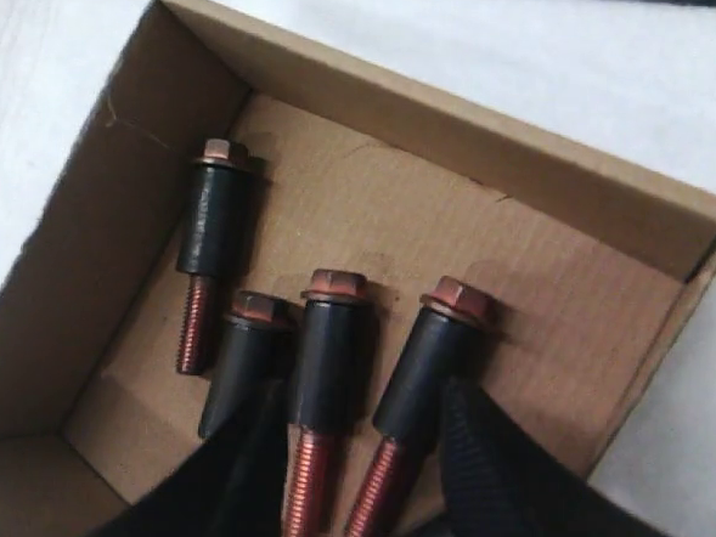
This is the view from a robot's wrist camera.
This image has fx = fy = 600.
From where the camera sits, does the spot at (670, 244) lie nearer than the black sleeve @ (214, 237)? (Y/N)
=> Y
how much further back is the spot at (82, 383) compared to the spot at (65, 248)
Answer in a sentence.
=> The front-to-back separation from the spot at (65, 248) back to the spot at (82, 383) is 29 mm.
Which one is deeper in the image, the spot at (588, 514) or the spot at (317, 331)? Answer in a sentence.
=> Depth comparison of the spot at (317, 331) and the spot at (588, 514): the farther is the spot at (317, 331).
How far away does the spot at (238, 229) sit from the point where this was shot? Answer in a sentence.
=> From the look of it, the spot at (238, 229) is 193 mm from the camera.
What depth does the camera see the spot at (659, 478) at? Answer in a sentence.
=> Seen from the camera, the spot at (659, 478) lies at a depth of 140 mm.
